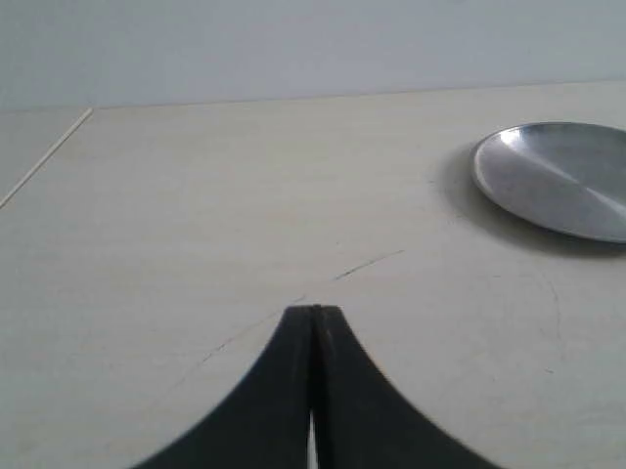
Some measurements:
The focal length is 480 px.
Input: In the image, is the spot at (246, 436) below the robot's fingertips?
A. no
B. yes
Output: B.
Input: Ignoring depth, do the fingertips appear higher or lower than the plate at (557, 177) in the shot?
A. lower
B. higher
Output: A.
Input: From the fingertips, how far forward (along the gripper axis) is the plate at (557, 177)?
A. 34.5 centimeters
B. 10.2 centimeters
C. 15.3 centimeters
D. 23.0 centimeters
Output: A.
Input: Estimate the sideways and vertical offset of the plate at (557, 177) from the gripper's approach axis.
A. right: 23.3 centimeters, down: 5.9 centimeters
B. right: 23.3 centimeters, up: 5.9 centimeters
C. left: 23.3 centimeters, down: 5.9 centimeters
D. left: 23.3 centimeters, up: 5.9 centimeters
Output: A.
